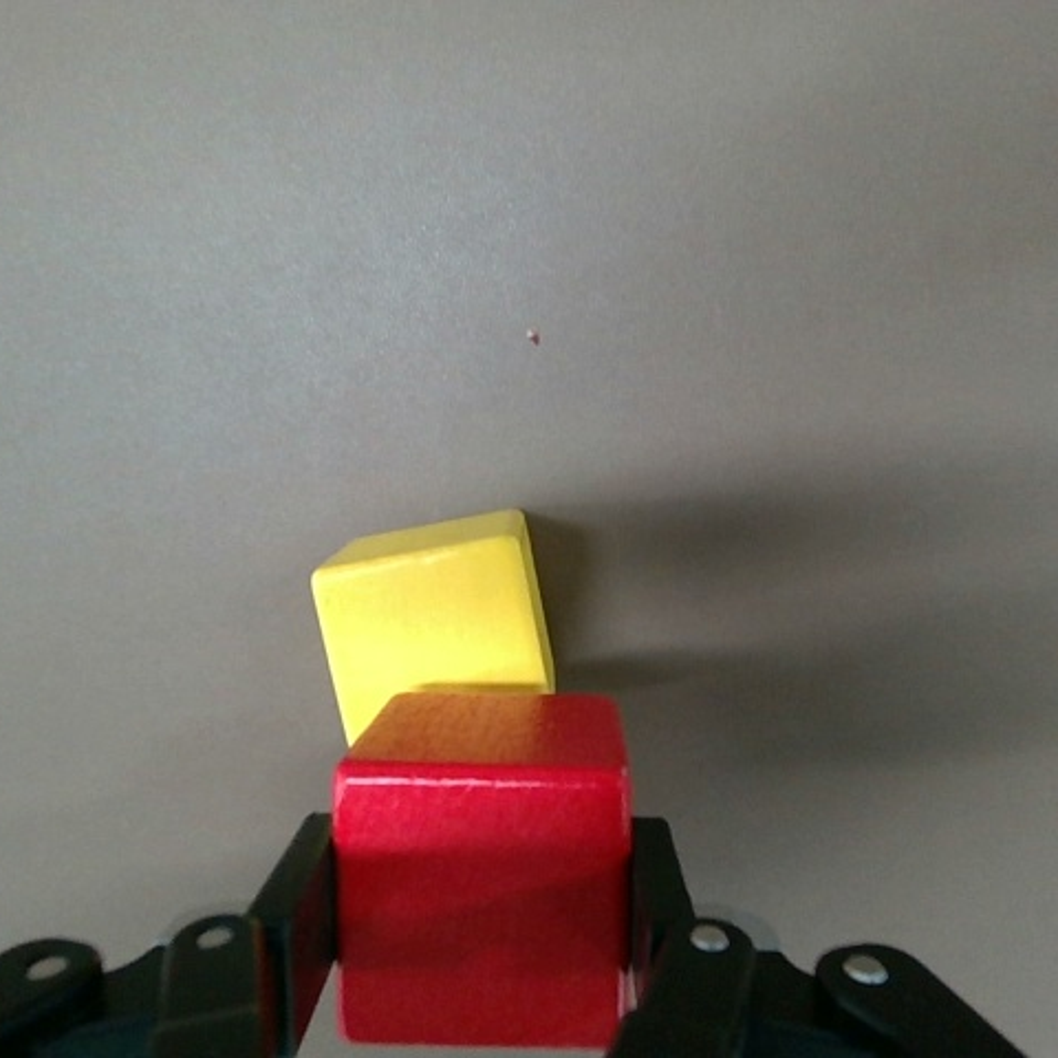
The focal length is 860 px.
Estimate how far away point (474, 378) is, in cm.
22.8
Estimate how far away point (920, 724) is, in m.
0.25
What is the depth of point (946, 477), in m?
0.23
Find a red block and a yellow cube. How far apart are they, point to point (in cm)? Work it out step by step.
Red block: pixel (481, 891), depth: about 14.4 cm
Yellow cube: pixel (433, 622), depth: about 19.7 cm
Offset across the image: about 4.3 cm
Depth offset = 19.7 - 14.4 = 5.3 cm
Total distance = sqrt(offset across the image^2 + depth offset^2) = sqrt(4.3^2 + 5.3^2) = 6.8 cm
